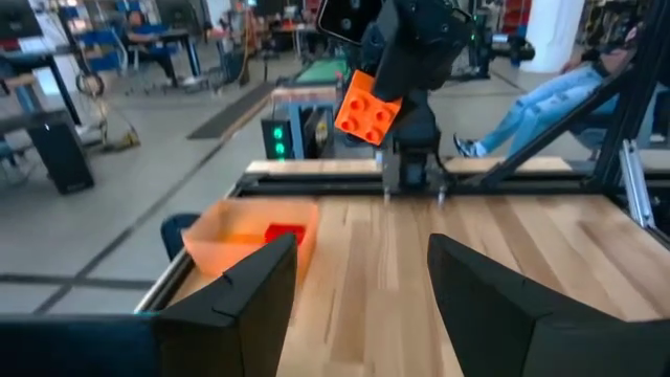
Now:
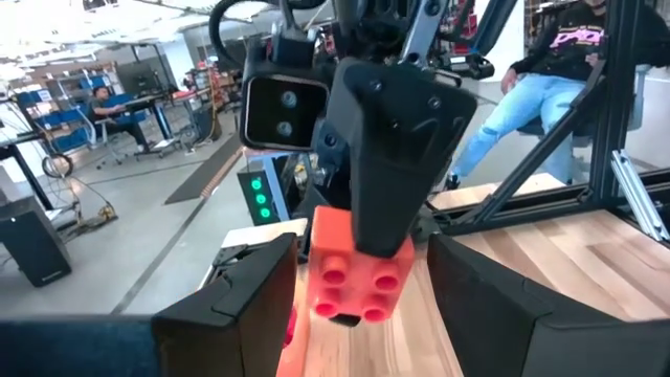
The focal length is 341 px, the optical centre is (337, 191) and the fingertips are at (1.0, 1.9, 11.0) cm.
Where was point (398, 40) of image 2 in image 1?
out of view
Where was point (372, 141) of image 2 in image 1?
[400, 43]
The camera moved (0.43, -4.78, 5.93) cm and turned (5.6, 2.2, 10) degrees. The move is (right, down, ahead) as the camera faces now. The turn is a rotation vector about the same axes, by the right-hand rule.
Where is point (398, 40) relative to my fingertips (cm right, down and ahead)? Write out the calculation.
In image 1: out of view, so can't triangulate
Estimated depth ≈ 17.1 cm
Right of the camera = (x − centre x) × depth / focal length = (398 − 337) × 17.1 / 341 = 3.1 cm
Down from the camera = (y − centre y) × depth / focal length = (40 − 191) × 17.1 / 341 = -7.6 cm
From the fingertips = (right, down, depth) − fingertips = (3.1, -7.6, 17.1) − (1.0, 1.9, 11.0) = (2.1, -9.5, 6.1) cm
Between the fingers? no
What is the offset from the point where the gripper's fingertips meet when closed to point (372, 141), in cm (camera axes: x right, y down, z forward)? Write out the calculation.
In image 1: (400, 43)
Lens distortion: small
With the camera's turn undone = (400, 43) rotated by (-5.6, -2.2, -10) degrees = (362, 74)
Disparity in y = 74 − 141 = -67 px
Pixels from centre = 74 − 191 = -117 px
Depth = (focal length × move down − pixels from centre × move ahead) / disparity = (341 × (-4.78) − (-117) × 5.93) / (-67) = (-1629.98 − (-693.81)) / (-67) = -936.17 / (-67) = 14.0 cm
Right of the camera = (x − centre x) × depth / focal length = (372 − 337) × 14.0 / 341 = 1.4 cm
Down from the camera = (y − centre y) × depth / focal length = (141 − 191) × 14.0 / 341 = -2.1 cm
From the fingertips = (right, down, depth) − fingertips = (1.4, -2.1, 14.0) − (1.0, 1.9, 11.0) = (0.4, -4.0, 3.0) cm
Between the fingers? no
